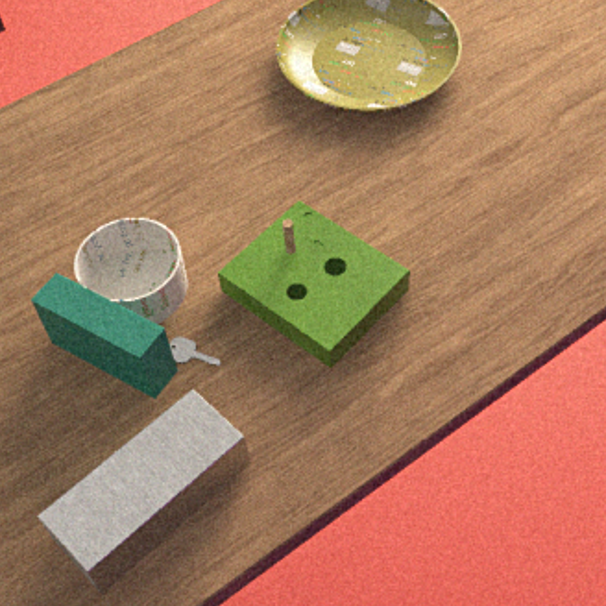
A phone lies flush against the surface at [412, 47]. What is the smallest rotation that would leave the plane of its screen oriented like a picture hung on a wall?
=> 89 degrees
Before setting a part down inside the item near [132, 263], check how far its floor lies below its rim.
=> 5 centimeters
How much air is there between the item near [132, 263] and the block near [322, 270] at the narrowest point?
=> 4 centimeters
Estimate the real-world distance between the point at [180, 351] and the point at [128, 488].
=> 18 centimeters
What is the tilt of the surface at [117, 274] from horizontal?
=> 0 degrees
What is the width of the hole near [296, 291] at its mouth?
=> 2 centimeters
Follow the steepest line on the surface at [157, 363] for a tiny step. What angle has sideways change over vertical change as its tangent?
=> 0 degrees
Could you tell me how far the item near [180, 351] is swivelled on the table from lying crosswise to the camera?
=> 25 degrees
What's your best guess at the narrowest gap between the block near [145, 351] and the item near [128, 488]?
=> 5 centimeters
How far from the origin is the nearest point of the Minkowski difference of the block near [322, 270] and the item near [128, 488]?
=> 12 centimeters
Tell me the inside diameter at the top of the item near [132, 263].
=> 10 centimeters
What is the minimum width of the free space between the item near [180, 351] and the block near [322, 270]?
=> 6 centimeters
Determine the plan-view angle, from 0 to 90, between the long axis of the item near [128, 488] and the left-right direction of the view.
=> 44 degrees
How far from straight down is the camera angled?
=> 35 degrees
